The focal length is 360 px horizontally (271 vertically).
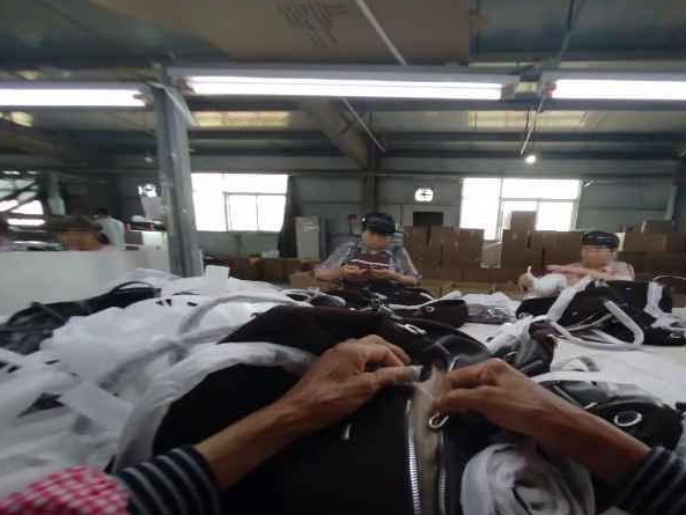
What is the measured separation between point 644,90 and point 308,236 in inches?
255.32

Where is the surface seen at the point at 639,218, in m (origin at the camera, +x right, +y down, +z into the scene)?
(5.486, -1.040, 5.831)

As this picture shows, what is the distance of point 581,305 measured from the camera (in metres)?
1.055

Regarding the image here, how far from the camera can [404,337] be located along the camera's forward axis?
379mm

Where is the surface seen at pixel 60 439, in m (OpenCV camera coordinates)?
(-0.333, 0.295, 0.498)

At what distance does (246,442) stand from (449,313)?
3.034 feet

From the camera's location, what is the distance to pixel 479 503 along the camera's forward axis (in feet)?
0.591

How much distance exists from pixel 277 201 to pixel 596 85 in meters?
7.932

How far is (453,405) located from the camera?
267 mm

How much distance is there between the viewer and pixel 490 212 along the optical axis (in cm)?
601.9

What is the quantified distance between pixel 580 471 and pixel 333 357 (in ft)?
0.759

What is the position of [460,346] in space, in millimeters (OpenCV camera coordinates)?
(144, 147, 419)

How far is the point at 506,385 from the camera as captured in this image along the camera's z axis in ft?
0.819

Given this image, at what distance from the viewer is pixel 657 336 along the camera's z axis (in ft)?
2.745

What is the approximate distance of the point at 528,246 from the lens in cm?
543.6

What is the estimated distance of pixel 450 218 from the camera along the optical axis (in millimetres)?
5971
